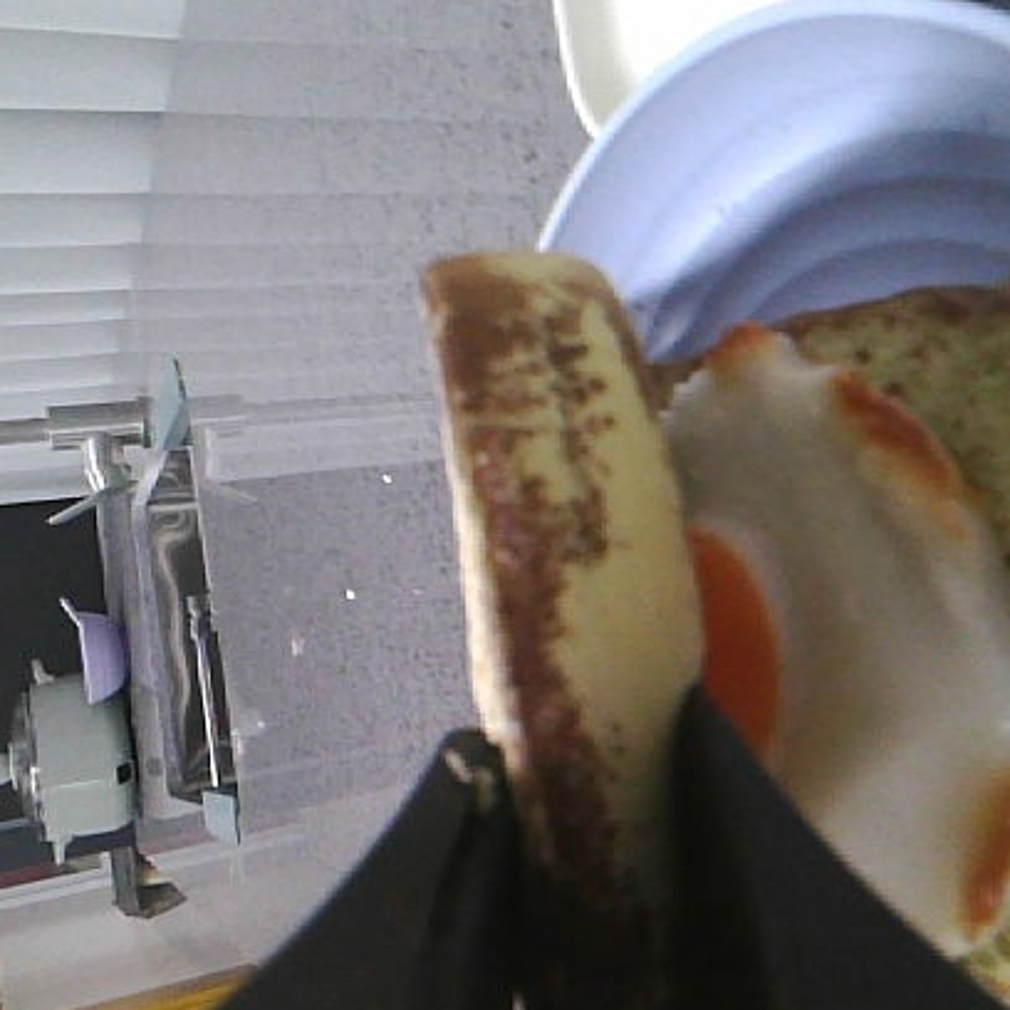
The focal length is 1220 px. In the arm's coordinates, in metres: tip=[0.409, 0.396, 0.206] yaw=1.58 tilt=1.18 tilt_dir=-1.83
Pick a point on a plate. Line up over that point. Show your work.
Plate: at (852, 144)
Where the gripper would land: (835, 772)
Offset right in the image ~ -0.053 m
Offset up in the image ~ 0.072 m
Image right, in the arm's axes = (cos(yaw), sin(yaw)) = (cos(1.58), sin(1.58)) = (-0.009, 1.000)
Image up, in the arm's axes = (-sin(yaw), cos(yaw)) = (-1.000, -0.009)
Move = offset right * image right + offset up * image up = -0.053 * (-0.009, 1.000) + 0.072 * (-1.000, -0.009) = (-0.072, -0.054) m
Target = tip + move = (0.409, 0.396) + (-0.072, -0.054) = (0.337, 0.342) m
Length of the move = sqrt((-0.072)**2 + (-0.054)**2) = 0.090 m
Already lined up (within 0.02 m)? 0.090 >= 0.02, so no
